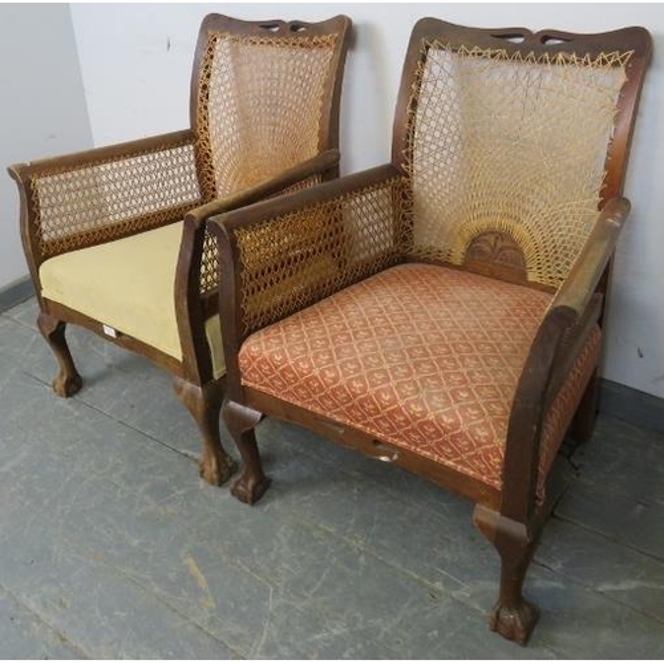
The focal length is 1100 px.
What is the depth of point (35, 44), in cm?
273.7
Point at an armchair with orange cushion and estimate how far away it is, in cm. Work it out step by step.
Pixel: (448, 279)
Edges: (373, 454), (554, 35)
Size in the image = √((554 - 373)² + (454 - 35)²) = 456 px
Physical size ≈ 78.7 cm
Depth = focal length × physical size / size in the image = 1100 × 78.7 / 456 = 189.8 cm
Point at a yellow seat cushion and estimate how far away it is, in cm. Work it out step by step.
Pixel: (128, 288)
Edges: (55, 256), (221, 332)
Size in the image = √((221 - 55)² + (332 - 256)²) = 183 px
Physical size ≈ 34.9 cm
Depth = focal length × physical size / size in the image = 1100 × 34.9 / 183 = 209.8 cm
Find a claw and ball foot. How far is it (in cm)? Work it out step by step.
Pixel: (511, 574)
Edges: (498, 513), (521, 644)
Size in the image = √((521 - 498)² + (644 - 513)²) = 133 px
Physical size ≈ 20.7 cm
Depth = focal length × physical size / size in the image = 1100 × 20.7 / 133 = 171.2 cm
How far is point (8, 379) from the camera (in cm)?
253.3
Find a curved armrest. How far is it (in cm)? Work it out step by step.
Pixel: (557, 360)
Edges: (501, 511), (615, 198)
Size in the image = √((615 - 501)² + (511 - 198)²) = 333 px
Physical size ≈ 47.6 cm
Depth = focal length × physical size / size in the image = 1100 × 47.6 / 333 = 157.2 cm
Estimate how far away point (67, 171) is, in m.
2.236
